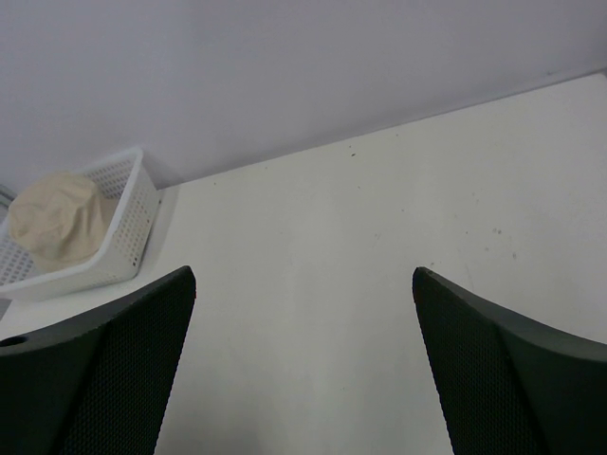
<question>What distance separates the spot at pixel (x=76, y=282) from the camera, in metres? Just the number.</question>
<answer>0.620</answer>
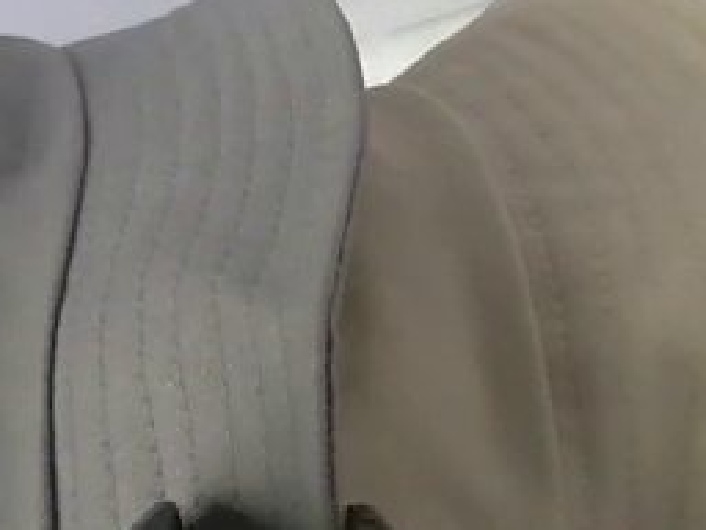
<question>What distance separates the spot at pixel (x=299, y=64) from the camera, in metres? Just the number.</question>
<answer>0.156</answer>
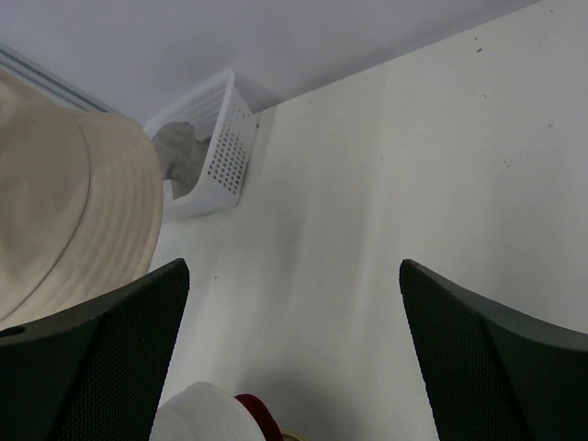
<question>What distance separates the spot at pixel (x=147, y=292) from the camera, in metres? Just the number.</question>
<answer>0.109</answer>
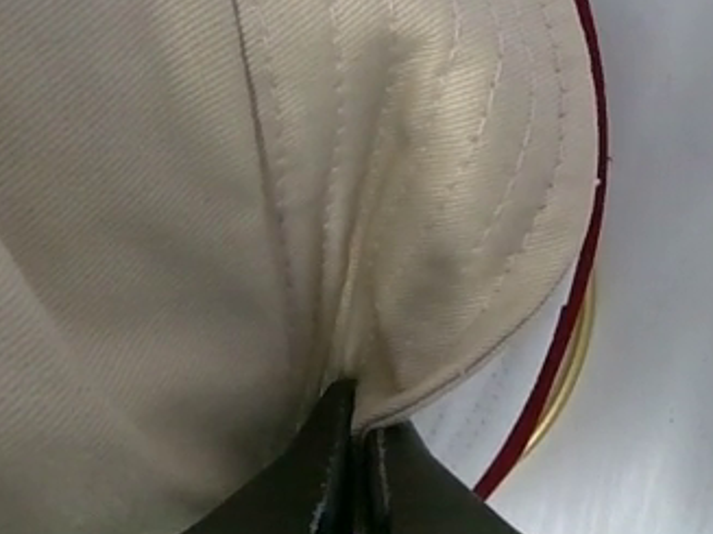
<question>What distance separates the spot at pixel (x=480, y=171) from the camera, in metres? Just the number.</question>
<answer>0.146</answer>
